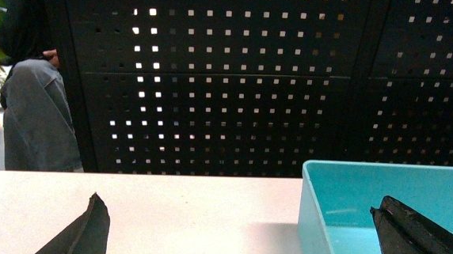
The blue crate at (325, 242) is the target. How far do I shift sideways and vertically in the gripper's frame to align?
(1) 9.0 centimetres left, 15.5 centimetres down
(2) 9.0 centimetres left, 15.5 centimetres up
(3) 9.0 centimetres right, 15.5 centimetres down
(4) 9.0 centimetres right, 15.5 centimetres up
3
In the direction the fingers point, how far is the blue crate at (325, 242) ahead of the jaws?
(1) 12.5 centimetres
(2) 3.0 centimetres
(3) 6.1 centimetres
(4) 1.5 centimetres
1
